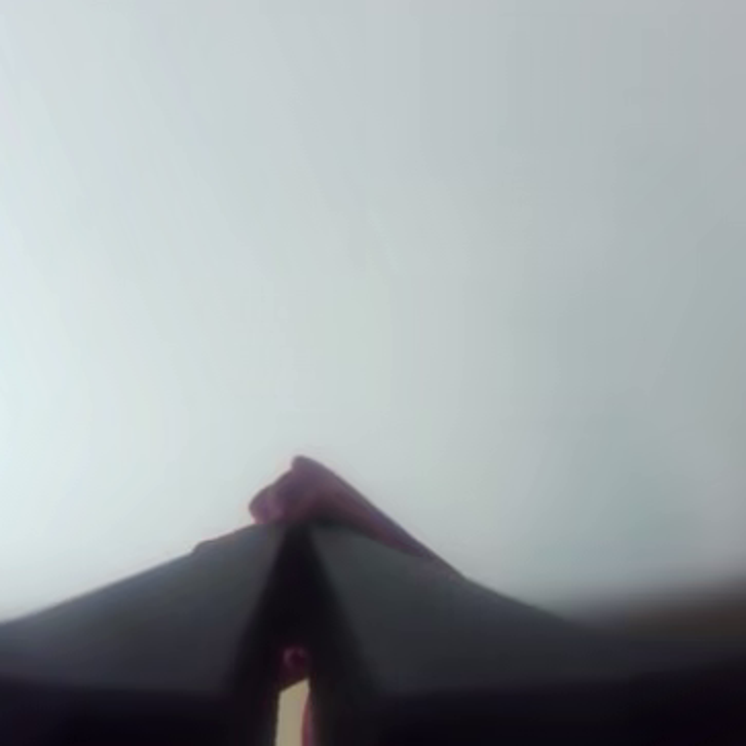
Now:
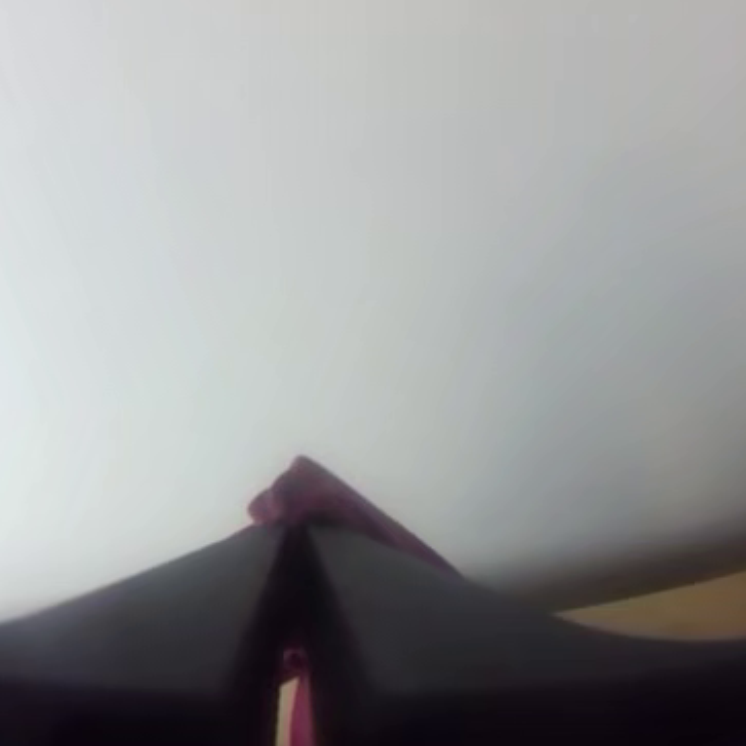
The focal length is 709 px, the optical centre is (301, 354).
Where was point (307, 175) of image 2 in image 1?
[365, 205]
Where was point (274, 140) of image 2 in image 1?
[331, 166]
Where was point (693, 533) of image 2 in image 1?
[734, 584]
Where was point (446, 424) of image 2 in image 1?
[495, 467]
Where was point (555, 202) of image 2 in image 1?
[627, 248]
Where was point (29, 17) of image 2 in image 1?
[71, 19]
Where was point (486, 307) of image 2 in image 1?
[545, 352]
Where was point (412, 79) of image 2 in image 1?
[483, 108]
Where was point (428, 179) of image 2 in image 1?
[494, 216]
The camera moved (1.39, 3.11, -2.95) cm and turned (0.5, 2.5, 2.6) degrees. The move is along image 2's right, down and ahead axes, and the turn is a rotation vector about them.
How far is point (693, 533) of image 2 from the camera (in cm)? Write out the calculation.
Match in image 1: (734, 584)
Lens distortion: too large to triangulate
Depth by eye ≈ 60.4 cm
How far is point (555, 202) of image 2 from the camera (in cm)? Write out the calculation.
Match in image 1: (627, 248)
Lens distortion: too large to triangulate
Depth by eye ≈ 46.5 cm
